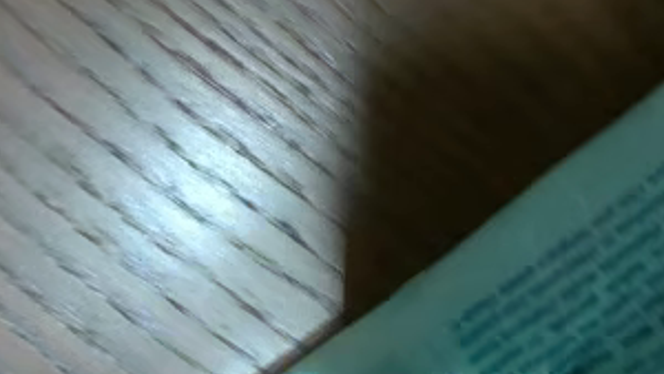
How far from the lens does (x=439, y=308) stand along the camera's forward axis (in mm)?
95

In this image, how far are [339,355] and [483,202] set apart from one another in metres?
0.03

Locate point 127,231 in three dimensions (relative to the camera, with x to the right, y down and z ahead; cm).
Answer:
(-2.9, 0.6, 11.0)

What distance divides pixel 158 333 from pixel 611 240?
0.07m

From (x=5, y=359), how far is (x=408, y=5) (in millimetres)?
83

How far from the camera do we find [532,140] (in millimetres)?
97

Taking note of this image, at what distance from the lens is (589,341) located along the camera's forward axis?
0.290 ft

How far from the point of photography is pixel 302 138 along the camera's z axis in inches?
4.01

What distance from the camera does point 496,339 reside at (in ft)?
0.30

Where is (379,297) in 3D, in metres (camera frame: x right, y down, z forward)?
(0.007, 0.016, 0.107)

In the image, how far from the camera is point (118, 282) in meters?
0.11

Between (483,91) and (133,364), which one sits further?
(133,364)

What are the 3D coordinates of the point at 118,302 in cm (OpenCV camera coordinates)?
(-3.2, 1.7, 11.4)

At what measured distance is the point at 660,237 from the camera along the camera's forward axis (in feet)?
0.27

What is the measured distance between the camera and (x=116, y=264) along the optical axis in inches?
4.42

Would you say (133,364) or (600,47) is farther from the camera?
(133,364)

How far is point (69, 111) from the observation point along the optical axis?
10.6cm

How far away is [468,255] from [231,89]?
39 millimetres

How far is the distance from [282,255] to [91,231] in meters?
0.03

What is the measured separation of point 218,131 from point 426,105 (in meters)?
0.03
